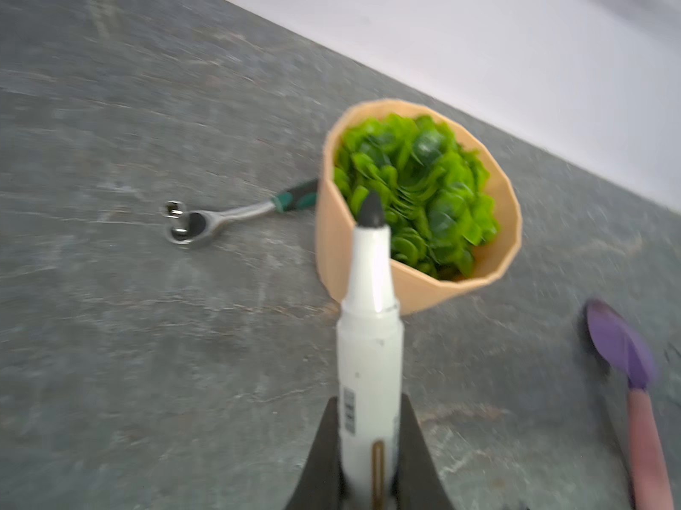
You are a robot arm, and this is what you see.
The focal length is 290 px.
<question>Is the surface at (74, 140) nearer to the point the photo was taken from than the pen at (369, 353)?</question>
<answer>No.</answer>
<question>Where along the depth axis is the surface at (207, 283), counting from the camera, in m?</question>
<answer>Approximately 0.242 m.</answer>
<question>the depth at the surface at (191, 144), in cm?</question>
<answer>Approximately 29.5 cm.</answer>
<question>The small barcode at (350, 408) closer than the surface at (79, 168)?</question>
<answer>Yes.</answer>
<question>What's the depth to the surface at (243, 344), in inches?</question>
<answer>Approximately 9.0 in.</answer>
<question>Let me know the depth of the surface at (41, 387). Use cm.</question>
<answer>Approximately 19.3 cm.</answer>
